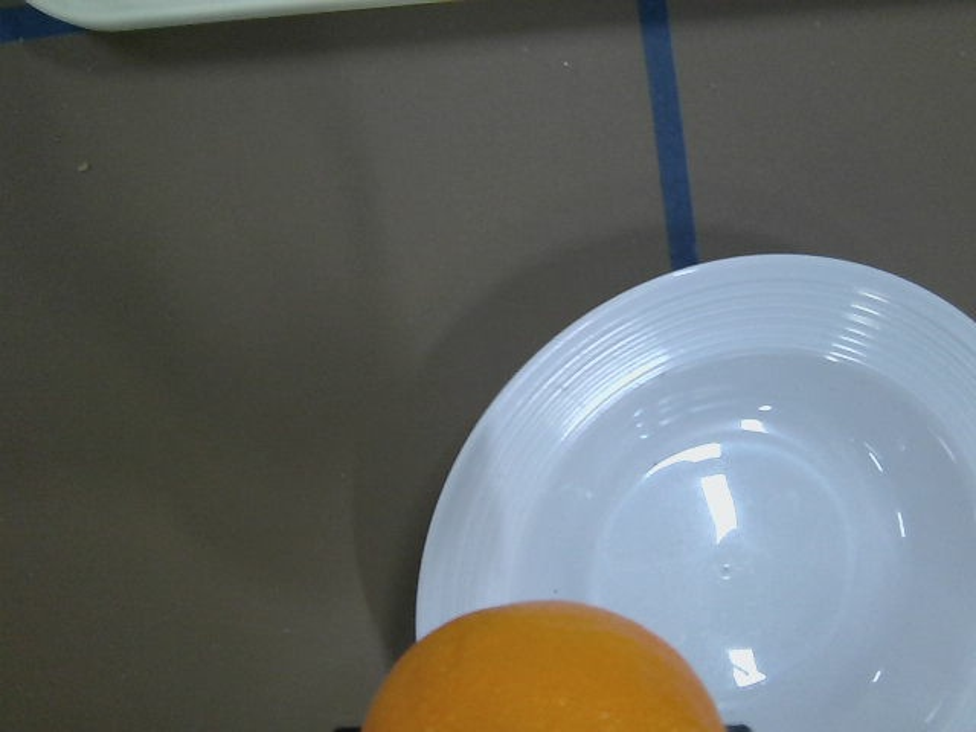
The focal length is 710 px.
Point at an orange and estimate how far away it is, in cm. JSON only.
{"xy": [523, 667], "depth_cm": 14.1}
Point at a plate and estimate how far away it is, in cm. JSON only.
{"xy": [729, 464], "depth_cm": 24.6}
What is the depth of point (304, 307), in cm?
23.7
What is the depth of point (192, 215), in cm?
23.1
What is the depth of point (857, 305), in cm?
22.1
